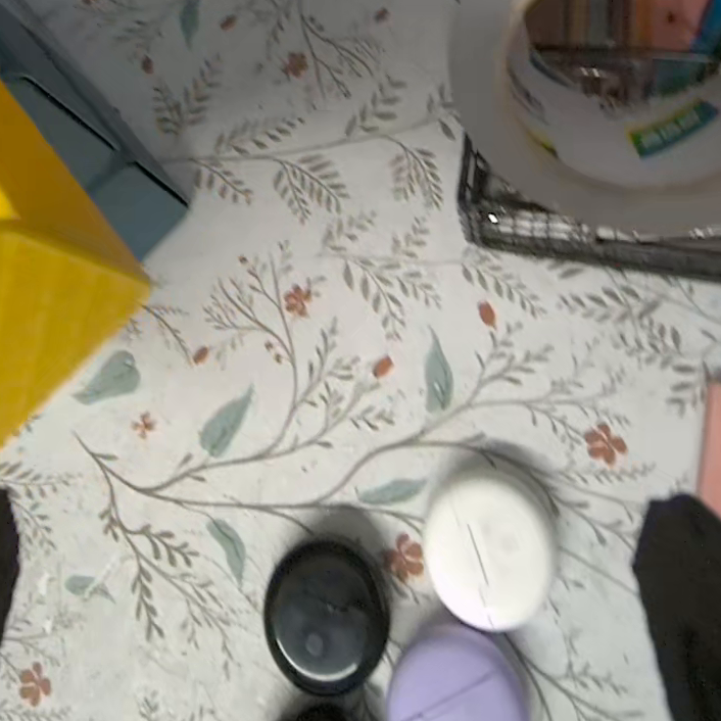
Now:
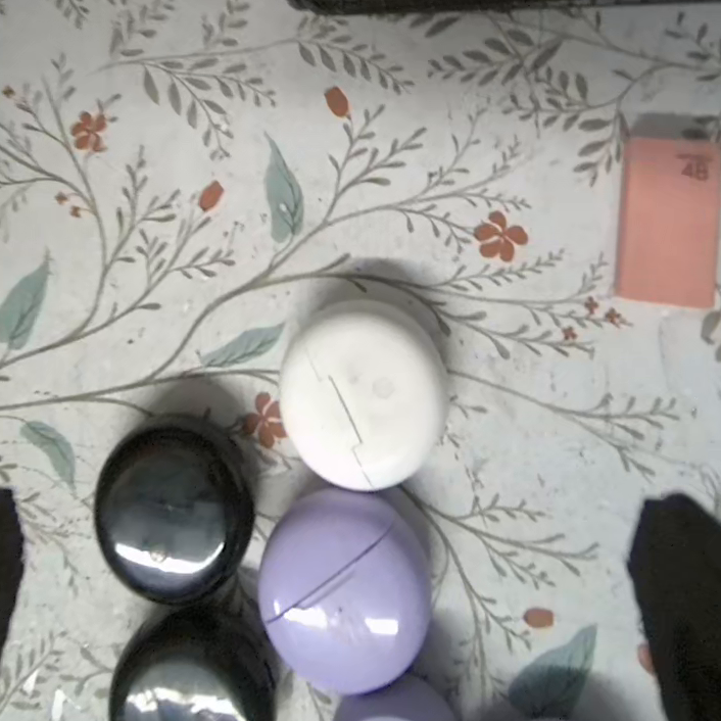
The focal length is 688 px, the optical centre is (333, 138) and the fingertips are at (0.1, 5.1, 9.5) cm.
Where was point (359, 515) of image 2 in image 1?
[477, 649]
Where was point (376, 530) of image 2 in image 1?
[490, 665]
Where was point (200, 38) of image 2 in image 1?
[390, 247]
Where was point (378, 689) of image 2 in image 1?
out of view
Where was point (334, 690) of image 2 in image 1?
out of view
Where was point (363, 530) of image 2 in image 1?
[479, 662]
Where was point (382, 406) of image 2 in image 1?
[507, 559]
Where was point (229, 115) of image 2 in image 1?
[404, 308]
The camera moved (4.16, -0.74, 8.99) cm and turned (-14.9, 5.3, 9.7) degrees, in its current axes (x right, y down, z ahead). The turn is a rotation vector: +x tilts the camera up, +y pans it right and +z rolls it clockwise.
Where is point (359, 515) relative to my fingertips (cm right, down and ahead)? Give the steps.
In image 1: (477, 649)
Lens distortion: small, but non-square pixels can throw off triangulation
Depth ~ 19.3 cm
Right of the camera ~ 0.7 cm
Down from the camera ~ 9.9 cm
Offset = (right, down, depth) - fingertips = (0.7, 9.9, 19.3) - (0.1, 5.1, 9.5) = (0.6, 4.8, 9.8) cm
Would the fingertips close on that exact spot? no
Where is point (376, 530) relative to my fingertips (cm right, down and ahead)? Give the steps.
In image 1: (490, 665)
Lens distortion: small, but non-square pixels can throw off triangulation
Depth ~ 19.1 cm
Right of the camera ~ 1.2 cm
Down from the camera ~ 10.2 cm
Offset = (right, down, depth) - fingertips = (1.2, 10.2, 19.1) - (0.1, 5.1, 9.5) = (1.1, 5.1, 9.6) cm
Would the fingertips close on that exact spot? no
